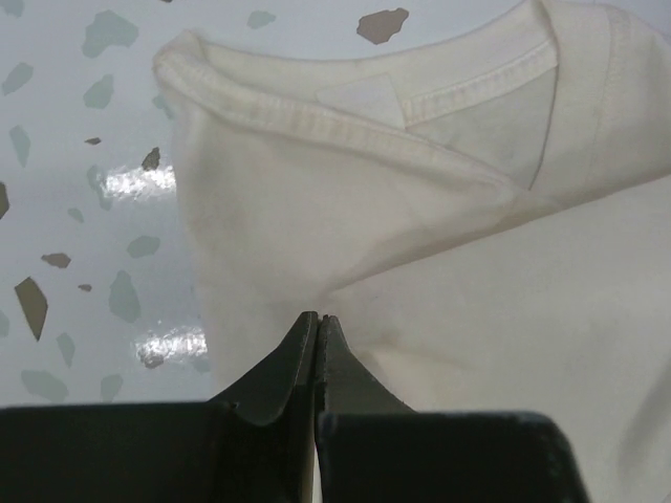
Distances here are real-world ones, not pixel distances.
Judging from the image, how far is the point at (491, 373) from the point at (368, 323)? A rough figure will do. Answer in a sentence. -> A string stretched from the point at (491, 373) to the point at (368, 323) would measure 59mm.
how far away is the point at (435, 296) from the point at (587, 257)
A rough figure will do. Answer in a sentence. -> A string stretched from the point at (587, 257) to the point at (435, 296) would measure 63mm.
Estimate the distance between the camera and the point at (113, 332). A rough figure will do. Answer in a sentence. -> Measured from the camera, the point at (113, 332) is 174mm away.
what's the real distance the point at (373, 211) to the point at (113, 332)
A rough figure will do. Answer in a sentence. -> Taking depth into account, the point at (373, 211) and the point at (113, 332) are 123mm apart.
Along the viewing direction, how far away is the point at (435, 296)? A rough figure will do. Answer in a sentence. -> From where the picture was taken, the point at (435, 296) is about 165mm away.
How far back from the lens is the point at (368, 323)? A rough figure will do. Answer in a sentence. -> From the lens, the point at (368, 323) is about 166mm away.
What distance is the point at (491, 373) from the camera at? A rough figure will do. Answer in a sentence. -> The range from the camera to the point at (491, 373) is 174mm.
